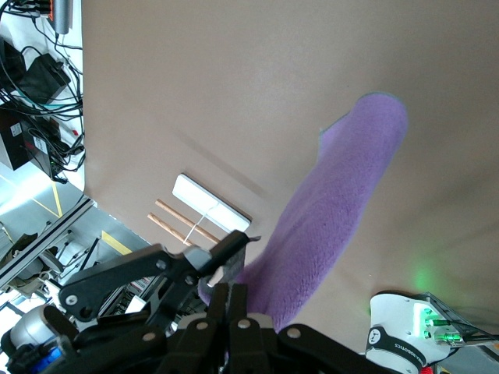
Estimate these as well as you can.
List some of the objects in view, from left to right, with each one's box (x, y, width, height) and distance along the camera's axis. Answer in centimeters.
black power adapter: [19, 54, 52, 50], 86.2 cm
wooden stick: [147, 213, 46, 33], 85.2 cm
wooden stick: [155, 199, 65, 45], 82.5 cm

